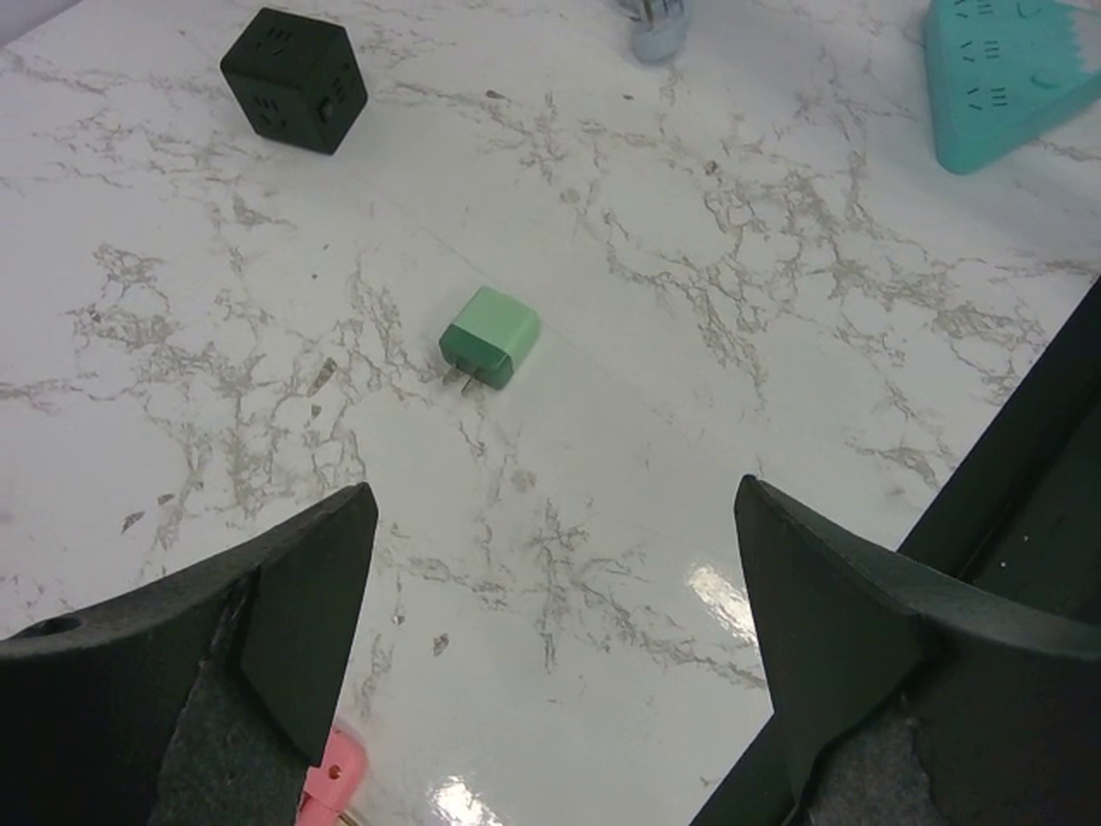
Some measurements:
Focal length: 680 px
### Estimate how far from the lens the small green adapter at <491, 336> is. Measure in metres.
About 0.369 metres.

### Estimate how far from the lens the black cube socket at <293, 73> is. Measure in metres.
About 0.407 metres.

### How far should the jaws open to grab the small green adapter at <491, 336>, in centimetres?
About 4.2 centimetres.

